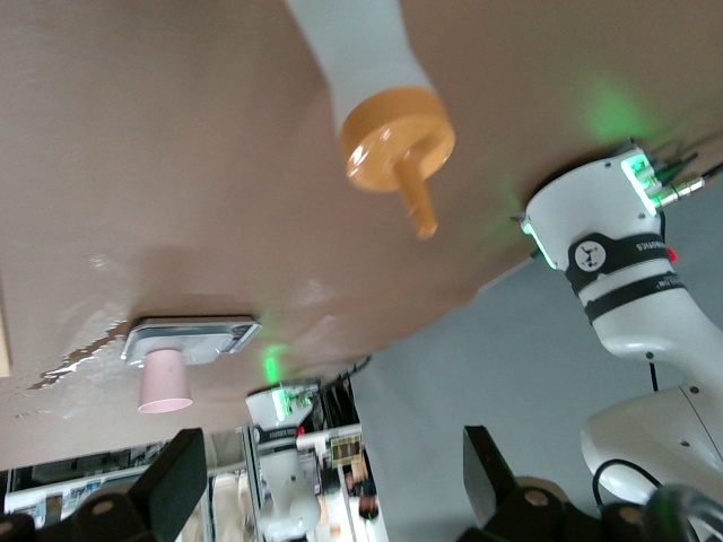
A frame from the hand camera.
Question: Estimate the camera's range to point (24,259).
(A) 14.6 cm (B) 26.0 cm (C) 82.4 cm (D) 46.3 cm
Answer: (D) 46.3 cm

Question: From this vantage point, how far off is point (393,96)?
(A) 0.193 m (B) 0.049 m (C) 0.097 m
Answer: (A) 0.193 m

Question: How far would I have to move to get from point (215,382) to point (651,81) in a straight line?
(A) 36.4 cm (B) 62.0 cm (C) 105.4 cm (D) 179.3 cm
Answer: (C) 105.4 cm

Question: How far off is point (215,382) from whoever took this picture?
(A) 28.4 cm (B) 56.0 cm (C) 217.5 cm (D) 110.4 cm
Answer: (D) 110.4 cm

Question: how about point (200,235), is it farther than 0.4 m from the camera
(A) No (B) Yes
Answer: (B) Yes

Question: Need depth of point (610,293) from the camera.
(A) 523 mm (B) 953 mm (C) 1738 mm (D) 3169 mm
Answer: (A) 523 mm

